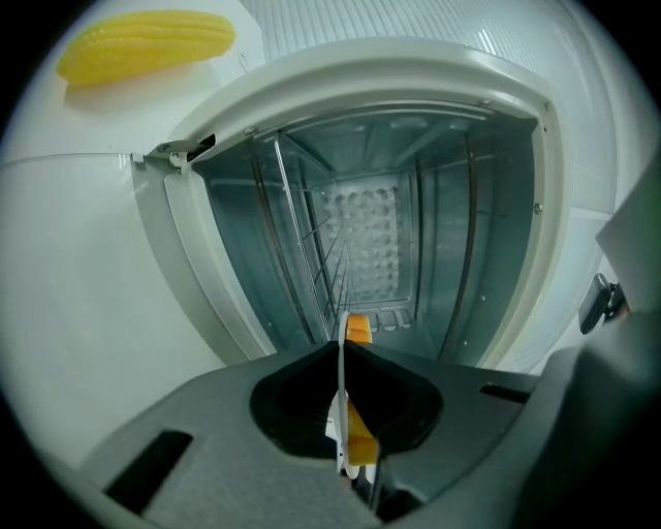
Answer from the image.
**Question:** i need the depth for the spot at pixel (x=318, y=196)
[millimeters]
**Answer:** 282 mm

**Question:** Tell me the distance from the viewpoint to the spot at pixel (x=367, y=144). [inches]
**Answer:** 4.4 in

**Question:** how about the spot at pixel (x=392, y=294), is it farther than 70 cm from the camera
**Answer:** no

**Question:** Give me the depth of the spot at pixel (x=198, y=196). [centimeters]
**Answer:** 7.4 cm

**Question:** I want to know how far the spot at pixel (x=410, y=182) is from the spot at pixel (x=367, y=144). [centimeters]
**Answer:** 19.2 cm

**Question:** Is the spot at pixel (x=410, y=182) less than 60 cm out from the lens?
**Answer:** yes

